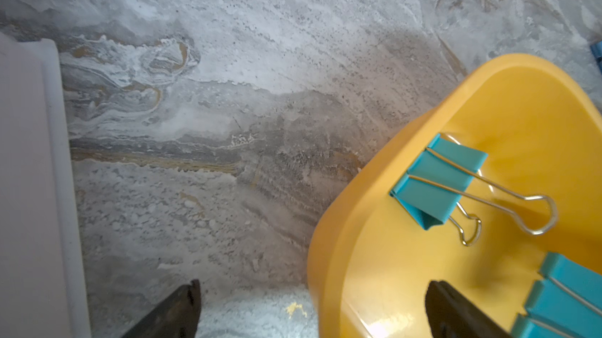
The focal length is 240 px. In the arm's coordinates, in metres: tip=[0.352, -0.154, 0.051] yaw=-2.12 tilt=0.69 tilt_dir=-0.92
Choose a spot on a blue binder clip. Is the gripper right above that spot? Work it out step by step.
Blue binder clip: at (430, 190)
Going straight down, the gripper lands at: (315, 288)
Error right in the image ≈ 0.070 m
Error up in the image ≈ 0.036 m
Image right, in the arm's axes = (cos(yaw), sin(yaw)) = (cos(-2.12), sin(-2.12)) = (-0.522, -0.853)
Image up, in the arm's axes = (-sin(yaw), cos(yaw)) = (0.853, -0.522)
Move = error right × image right + error up × image up = 0.070 × (-0.522, -0.853) + 0.036 × (0.853, -0.522) = (-0.006, -0.079) m
New position = tip + move = (0.352, -0.154) + (-0.006, -0.079) = (0.346, -0.233) m
Length of the move = √((-0.006)² + (-0.079)²) = 0.079 m
Lined up (within 0.02 m)? 0.079 ≥ 0.02, so no
